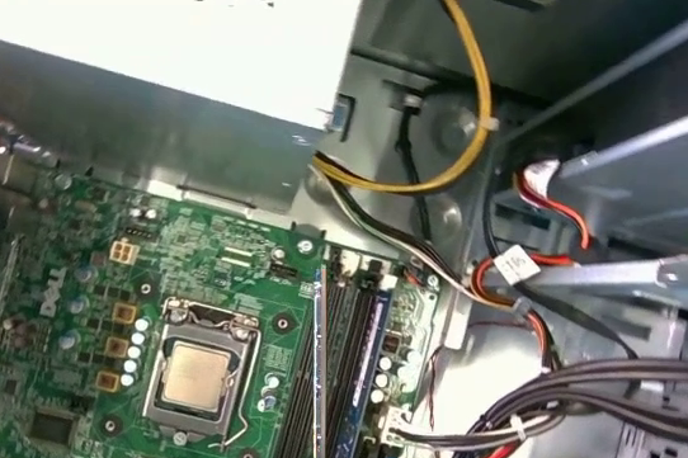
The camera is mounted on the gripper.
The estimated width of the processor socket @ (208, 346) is 0.049 m.
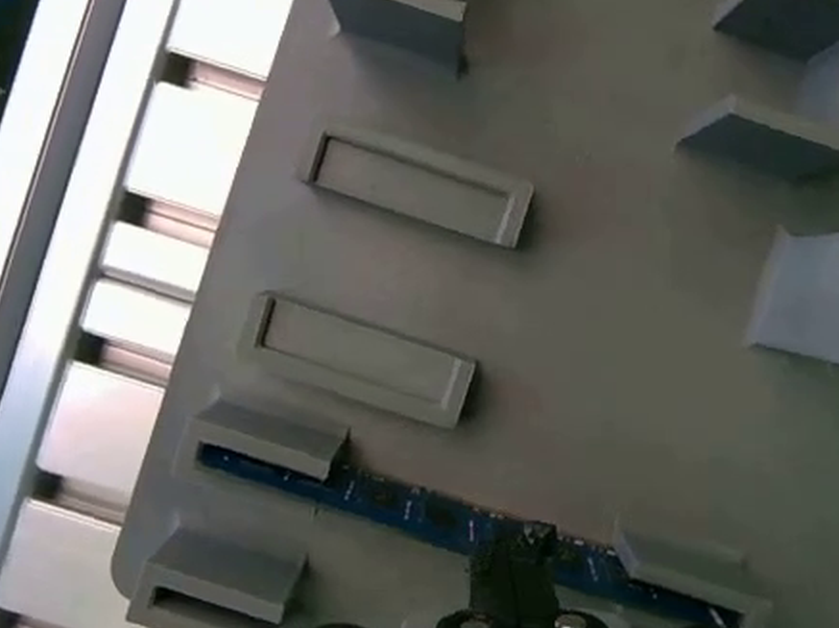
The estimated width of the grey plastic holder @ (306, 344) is 0.019 m.
